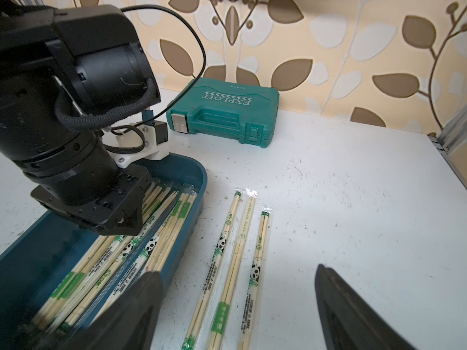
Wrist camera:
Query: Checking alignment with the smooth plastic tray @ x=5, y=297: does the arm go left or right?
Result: left
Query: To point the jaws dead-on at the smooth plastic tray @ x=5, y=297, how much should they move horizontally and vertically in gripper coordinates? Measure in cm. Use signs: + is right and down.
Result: [-23.7, 11.0]
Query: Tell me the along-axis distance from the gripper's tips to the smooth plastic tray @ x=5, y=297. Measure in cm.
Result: 6.3
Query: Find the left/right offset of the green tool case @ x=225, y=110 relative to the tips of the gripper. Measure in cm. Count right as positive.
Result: -2.3
